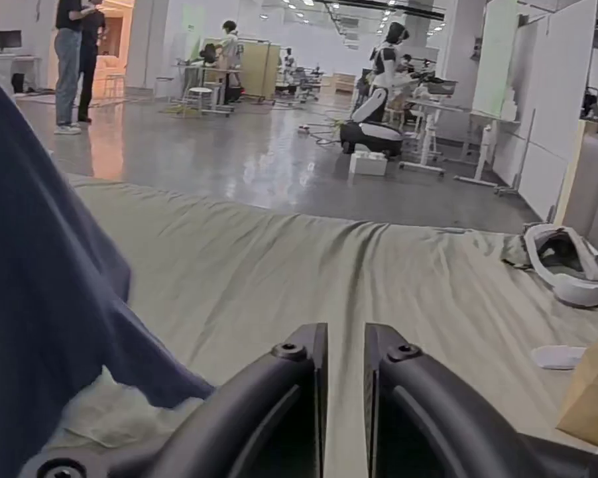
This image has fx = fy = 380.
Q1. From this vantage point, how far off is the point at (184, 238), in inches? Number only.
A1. 32.7

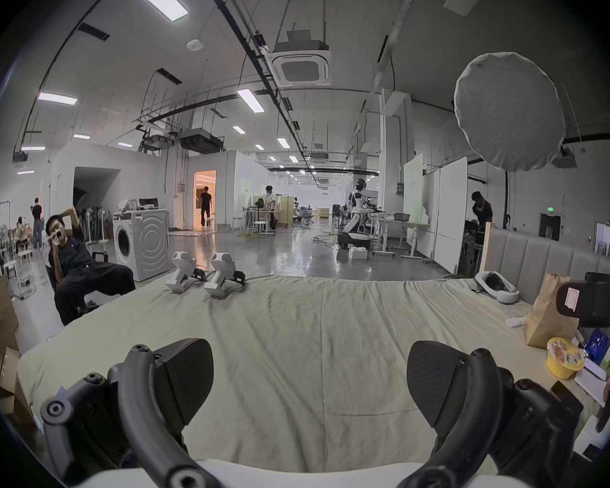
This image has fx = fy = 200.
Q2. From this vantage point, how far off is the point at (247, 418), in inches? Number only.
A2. 10.0

